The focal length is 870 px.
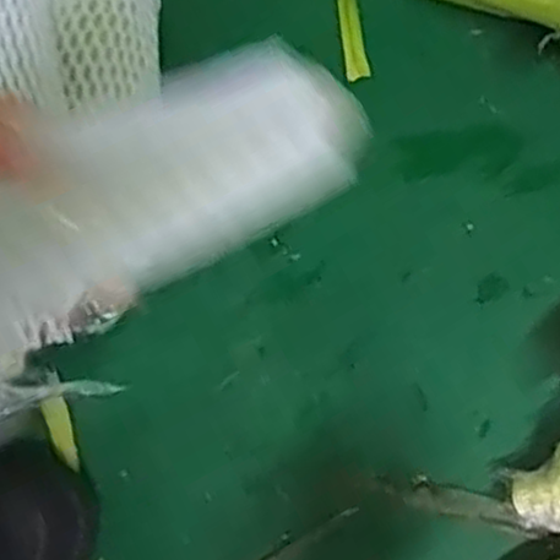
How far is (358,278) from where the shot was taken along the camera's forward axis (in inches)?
22.58

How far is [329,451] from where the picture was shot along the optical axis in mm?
550

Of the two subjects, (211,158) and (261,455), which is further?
(261,455)

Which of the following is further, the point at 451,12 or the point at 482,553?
the point at 451,12

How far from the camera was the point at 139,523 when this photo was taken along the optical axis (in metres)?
0.551

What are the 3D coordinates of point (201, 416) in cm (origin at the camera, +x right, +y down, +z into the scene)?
(-4.5, 8.0, 56.2)

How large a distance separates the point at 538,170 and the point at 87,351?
1.029 feet

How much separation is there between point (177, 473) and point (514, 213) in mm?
266

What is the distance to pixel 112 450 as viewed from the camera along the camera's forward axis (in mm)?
561

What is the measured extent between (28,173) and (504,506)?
337 mm

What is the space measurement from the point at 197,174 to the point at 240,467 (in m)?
0.249

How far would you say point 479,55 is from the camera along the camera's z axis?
0.591 m

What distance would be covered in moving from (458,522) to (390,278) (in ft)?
0.497

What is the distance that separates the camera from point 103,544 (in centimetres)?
55.0

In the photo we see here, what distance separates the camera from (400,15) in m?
0.602

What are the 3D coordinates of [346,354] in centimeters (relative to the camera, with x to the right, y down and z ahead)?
(4.3, 4.6, 56.3)

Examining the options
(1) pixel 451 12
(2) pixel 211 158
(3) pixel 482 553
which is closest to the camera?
(2) pixel 211 158

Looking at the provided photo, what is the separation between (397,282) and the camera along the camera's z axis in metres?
0.568

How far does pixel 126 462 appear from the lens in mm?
559

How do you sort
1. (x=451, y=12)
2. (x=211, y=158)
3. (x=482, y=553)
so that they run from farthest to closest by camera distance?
(x=451, y=12) → (x=482, y=553) → (x=211, y=158)

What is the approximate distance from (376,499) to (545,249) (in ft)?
0.619

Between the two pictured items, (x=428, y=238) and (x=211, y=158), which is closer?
(x=211, y=158)

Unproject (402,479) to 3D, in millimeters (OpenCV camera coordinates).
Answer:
(75, 117, 538)
